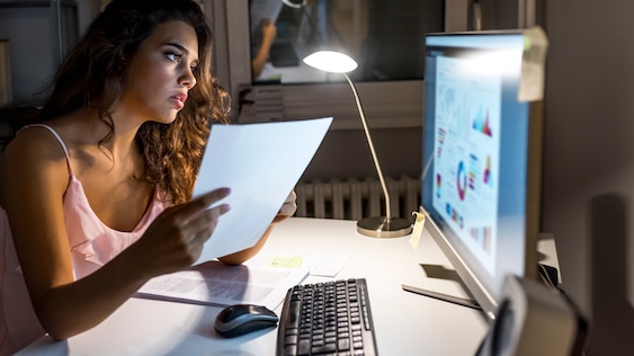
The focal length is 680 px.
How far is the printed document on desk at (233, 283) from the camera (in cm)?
129.4
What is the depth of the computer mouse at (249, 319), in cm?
108.4
